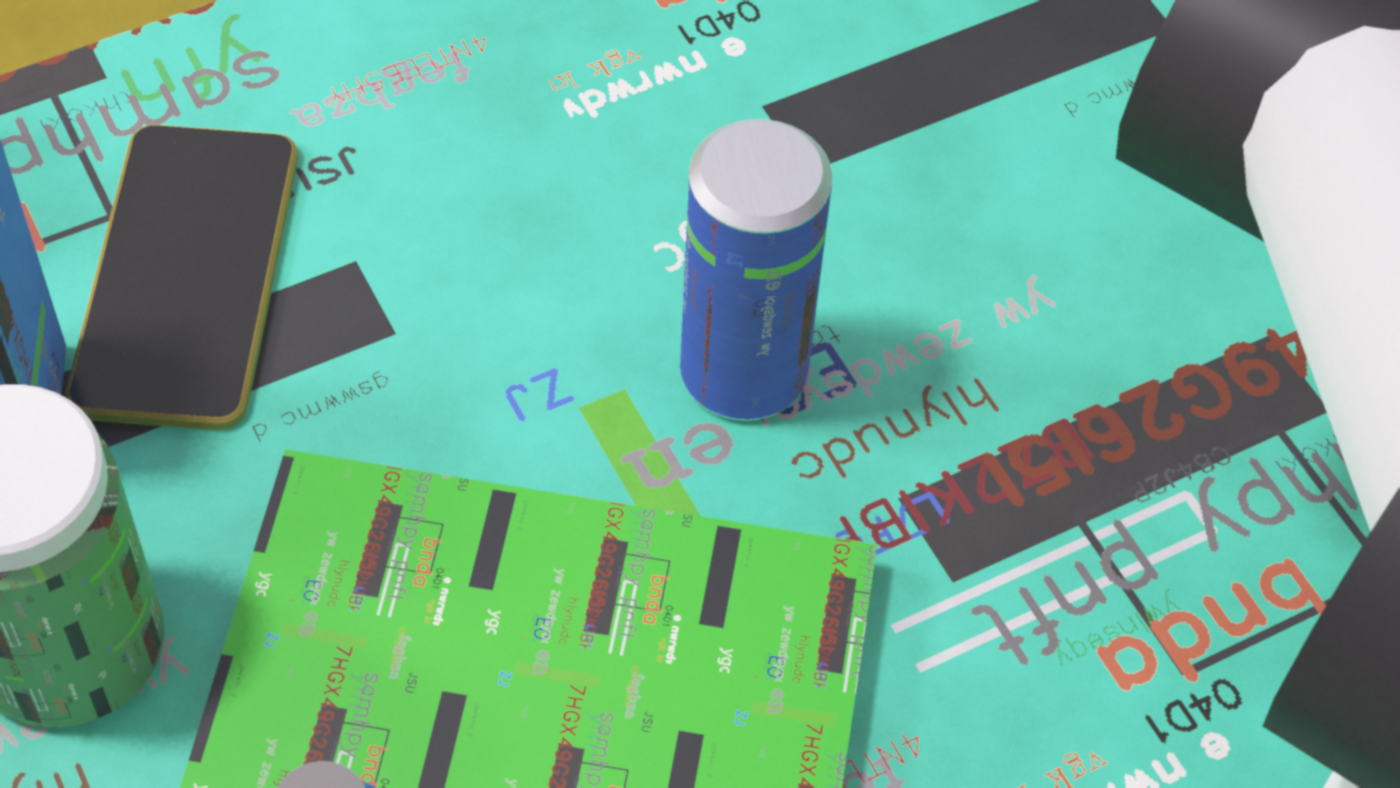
1. does the camera sit more than 110 cm from point (1279, 24)
Yes or no?
No
2. What's the range from the camera to the phone located at (184, 278)? (Unit: cm) Digits only.
101.6
3. Length of the straight line joining point (1279, 24) and the phone located at (184, 278)? (Unit: cm) Digits only.
48.4
